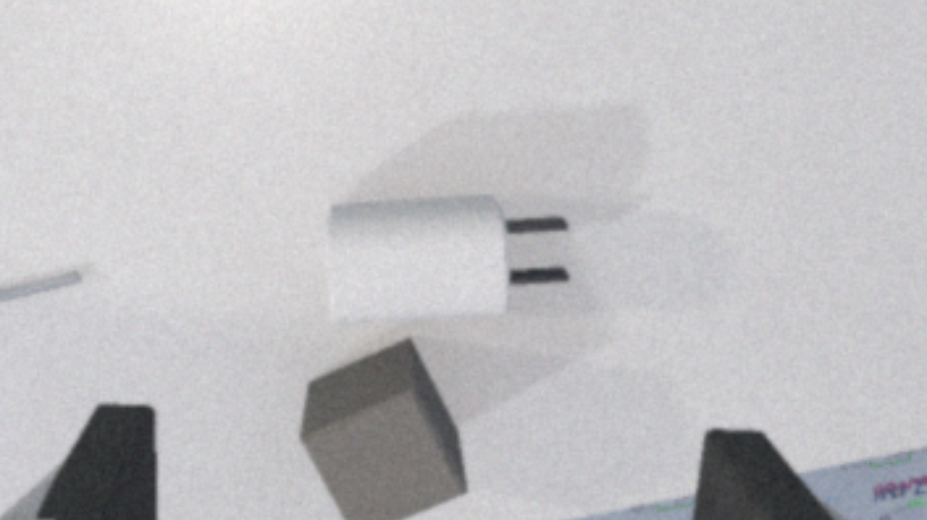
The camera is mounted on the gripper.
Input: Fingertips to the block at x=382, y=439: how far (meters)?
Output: about 0.097 meters
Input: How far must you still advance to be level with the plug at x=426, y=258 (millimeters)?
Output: about 88 millimeters
